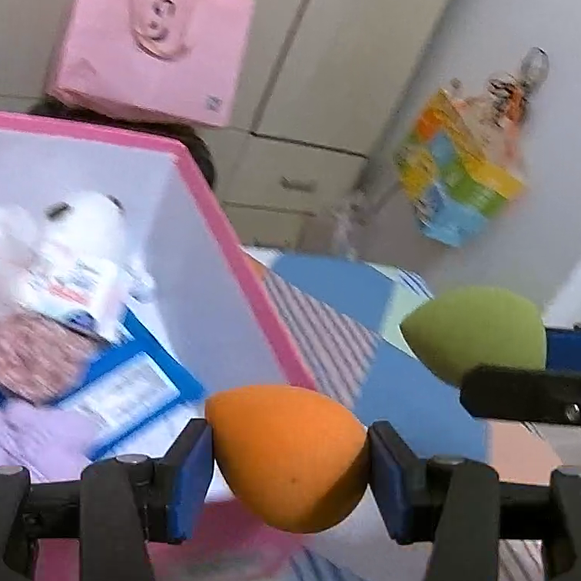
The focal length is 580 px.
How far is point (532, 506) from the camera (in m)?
0.092
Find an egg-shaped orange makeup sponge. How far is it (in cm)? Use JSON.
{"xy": [288, 448], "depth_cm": 13.9}
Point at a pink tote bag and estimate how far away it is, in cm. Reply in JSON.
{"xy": [156, 42], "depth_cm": 89.3}
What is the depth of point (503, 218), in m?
1.044
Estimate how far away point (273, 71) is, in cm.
115.1
